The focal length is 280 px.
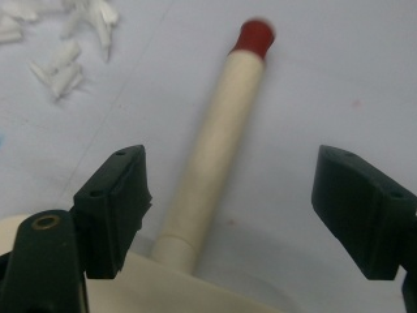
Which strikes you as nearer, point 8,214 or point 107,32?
point 8,214

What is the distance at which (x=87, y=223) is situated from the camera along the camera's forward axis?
0.224 feet

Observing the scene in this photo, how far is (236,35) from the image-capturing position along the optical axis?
0.190 m

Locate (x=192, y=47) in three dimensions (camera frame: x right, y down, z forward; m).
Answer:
(-0.011, -0.071, 0.183)

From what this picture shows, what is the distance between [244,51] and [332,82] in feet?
0.210

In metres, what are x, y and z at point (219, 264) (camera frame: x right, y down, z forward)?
(0.005, 0.052, 0.137)

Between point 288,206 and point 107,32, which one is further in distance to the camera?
point 107,32

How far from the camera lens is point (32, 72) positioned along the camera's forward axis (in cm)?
16.7

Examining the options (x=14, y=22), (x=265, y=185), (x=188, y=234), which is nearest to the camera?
(x=188, y=234)

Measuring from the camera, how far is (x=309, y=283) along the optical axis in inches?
5.42

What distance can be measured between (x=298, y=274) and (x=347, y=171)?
0.079m

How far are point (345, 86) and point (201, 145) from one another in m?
0.106

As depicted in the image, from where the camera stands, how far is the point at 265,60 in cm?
18.4

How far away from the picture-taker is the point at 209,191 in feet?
0.463

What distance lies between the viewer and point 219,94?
16.1 cm

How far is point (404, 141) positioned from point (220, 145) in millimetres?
115

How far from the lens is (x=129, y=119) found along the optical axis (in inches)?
6.35
